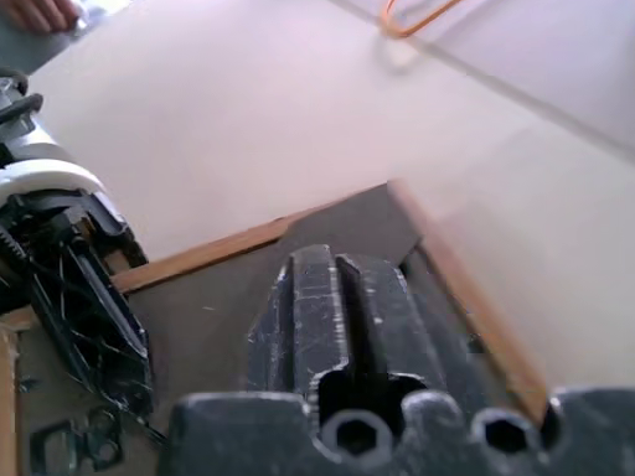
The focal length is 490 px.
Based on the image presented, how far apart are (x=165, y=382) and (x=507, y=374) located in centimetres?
10.1

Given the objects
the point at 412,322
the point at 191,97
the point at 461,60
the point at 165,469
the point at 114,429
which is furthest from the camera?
the point at 191,97

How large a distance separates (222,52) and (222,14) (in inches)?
2.49

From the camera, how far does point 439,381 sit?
63 millimetres

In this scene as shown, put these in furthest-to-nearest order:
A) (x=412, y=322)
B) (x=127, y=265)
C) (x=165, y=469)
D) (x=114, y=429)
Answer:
(x=127, y=265) > (x=114, y=429) > (x=412, y=322) > (x=165, y=469)

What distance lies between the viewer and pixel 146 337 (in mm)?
155

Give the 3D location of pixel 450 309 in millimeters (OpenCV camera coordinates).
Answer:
(41, 22, 152)

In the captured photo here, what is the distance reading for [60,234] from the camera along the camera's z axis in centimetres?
16.2

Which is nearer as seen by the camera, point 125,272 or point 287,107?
point 125,272

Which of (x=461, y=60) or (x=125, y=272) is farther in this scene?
(x=461, y=60)

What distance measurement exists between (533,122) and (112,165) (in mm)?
280

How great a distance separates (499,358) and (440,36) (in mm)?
209

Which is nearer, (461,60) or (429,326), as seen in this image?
(429,326)

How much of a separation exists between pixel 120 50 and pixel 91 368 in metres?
0.417

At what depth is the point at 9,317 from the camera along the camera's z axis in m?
0.165

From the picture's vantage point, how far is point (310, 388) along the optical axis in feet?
0.200

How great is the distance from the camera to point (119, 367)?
0.146 m

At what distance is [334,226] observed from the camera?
173 millimetres

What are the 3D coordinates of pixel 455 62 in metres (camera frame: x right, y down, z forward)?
(0.074, -0.094, 0.267)

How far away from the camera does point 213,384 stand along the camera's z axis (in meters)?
0.144

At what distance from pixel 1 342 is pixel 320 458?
15.7 centimetres

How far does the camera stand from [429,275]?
160 mm

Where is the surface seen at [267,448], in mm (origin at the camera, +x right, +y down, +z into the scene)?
(-5, 20, 47)
